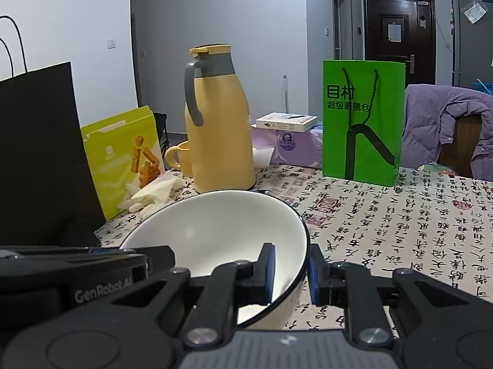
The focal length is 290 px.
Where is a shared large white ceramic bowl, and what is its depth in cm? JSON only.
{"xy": [218, 228], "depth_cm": 19.1}
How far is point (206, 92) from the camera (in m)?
0.55
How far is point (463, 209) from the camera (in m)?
0.53
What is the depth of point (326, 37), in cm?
317.4
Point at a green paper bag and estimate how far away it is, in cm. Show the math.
Pixel: (361, 122)
Edges: (322, 121), (403, 124)
Span in the image = sqrt((403 - 322)^2 + (124 - 121)^2) = 81 px
Real span ≈ 18.4 cm
Distance = focal length * real span / span in the image = 290 * 18.4 / 81 = 65.9 cm
